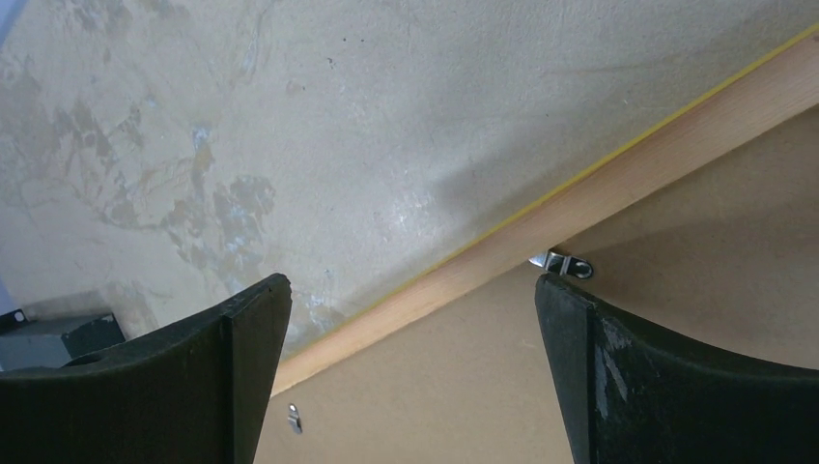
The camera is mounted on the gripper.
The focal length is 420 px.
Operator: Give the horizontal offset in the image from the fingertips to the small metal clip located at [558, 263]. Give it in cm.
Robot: 5.4 right
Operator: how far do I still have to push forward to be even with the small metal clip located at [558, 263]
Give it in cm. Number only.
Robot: 0.9
